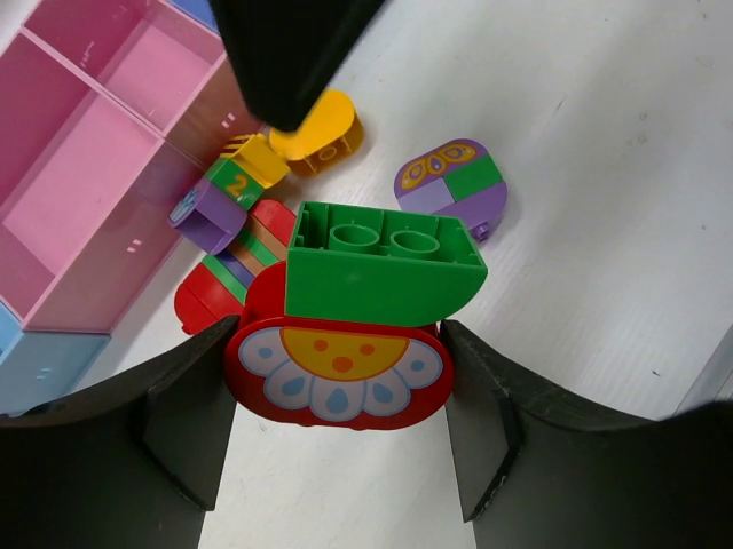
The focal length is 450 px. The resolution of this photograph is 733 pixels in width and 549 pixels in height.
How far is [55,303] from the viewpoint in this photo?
0.942 feet

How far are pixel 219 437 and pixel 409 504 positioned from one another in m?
0.204

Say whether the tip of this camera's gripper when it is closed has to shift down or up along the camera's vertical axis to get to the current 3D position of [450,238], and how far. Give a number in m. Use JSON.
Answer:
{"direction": "up", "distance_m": 0.028}

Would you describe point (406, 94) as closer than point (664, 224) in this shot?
No

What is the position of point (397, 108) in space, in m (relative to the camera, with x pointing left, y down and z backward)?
(-0.030, -0.126, -0.331)

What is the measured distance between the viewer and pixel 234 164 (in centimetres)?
29.0

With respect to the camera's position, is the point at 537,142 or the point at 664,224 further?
the point at 537,142

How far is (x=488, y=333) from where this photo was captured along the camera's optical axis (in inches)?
11.48

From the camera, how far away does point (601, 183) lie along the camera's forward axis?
0.292 metres

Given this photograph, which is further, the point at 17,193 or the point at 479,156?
the point at 17,193

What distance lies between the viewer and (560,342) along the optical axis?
0.282 meters

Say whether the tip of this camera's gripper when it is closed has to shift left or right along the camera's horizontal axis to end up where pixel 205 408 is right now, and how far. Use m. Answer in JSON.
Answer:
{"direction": "left", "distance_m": 0.032}

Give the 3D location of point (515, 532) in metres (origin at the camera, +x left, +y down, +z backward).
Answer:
(-0.028, 0.045, -0.080)

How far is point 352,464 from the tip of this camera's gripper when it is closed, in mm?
181

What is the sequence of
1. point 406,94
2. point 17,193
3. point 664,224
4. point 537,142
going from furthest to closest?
point 17,193 > point 406,94 > point 537,142 > point 664,224

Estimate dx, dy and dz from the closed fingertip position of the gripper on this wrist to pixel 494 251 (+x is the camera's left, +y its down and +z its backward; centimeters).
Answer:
(-9.6, -3.5, -15.0)

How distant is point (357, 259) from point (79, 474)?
0.065 metres

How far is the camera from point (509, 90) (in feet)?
1.033

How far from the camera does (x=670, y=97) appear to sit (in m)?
0.291

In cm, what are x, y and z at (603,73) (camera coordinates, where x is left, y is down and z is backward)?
(-16.7, -14.0, -30.3)

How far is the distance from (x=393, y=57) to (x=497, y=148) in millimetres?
108

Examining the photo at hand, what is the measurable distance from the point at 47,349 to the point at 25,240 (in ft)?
0.433

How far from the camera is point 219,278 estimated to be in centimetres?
30.3

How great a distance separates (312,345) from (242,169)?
0.687 ft

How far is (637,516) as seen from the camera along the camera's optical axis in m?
0.049

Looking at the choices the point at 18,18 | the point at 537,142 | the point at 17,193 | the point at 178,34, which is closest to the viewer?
the point at 537,142

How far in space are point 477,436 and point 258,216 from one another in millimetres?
238
